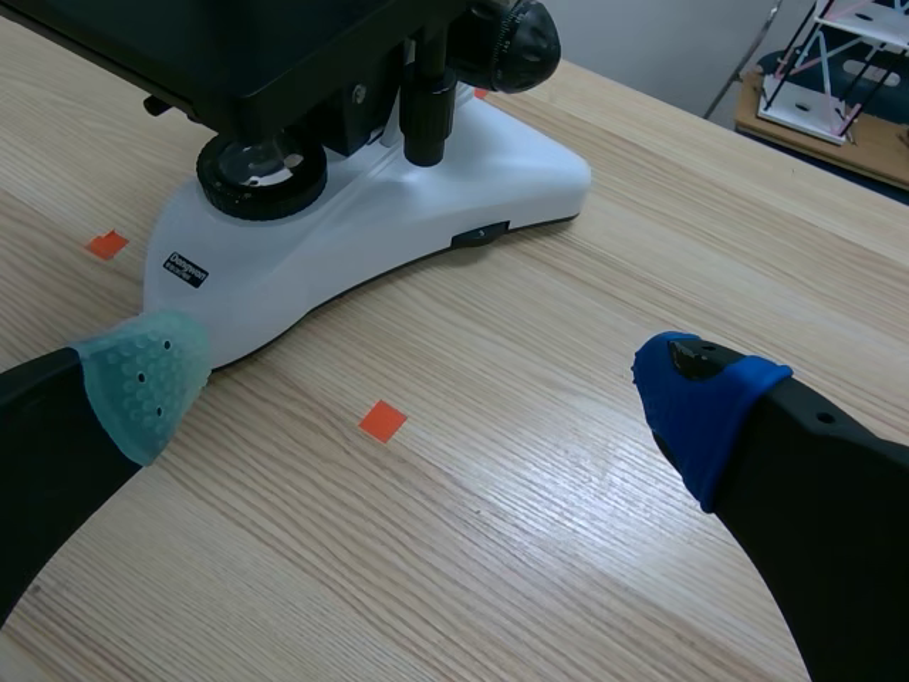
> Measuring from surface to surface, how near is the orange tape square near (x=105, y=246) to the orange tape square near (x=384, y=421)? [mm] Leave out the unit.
197
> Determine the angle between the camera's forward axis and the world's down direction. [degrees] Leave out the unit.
32
